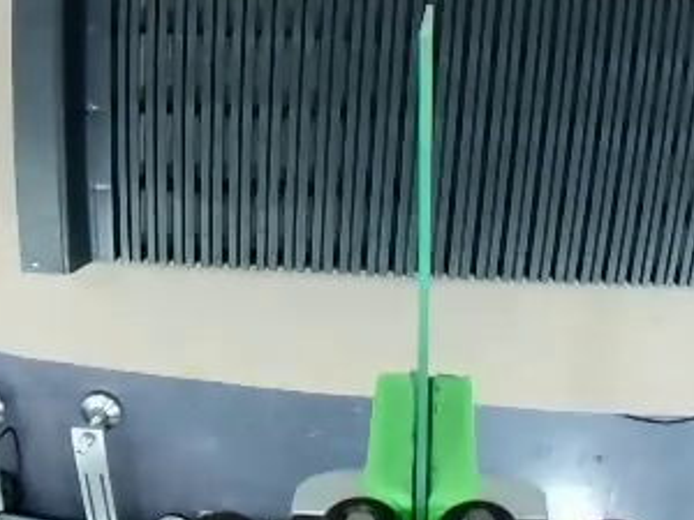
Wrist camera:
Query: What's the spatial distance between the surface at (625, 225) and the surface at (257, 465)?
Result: Approx. 1230 millimetres
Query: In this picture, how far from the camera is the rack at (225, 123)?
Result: Approx. 446 millimetres
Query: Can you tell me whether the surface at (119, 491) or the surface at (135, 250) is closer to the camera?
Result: The surface at (135, 250)
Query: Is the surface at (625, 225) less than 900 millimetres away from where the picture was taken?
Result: Yes
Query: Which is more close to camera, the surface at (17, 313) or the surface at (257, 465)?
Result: The surface at (17, 313)
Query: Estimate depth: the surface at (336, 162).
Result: Approx. 454 millimetres
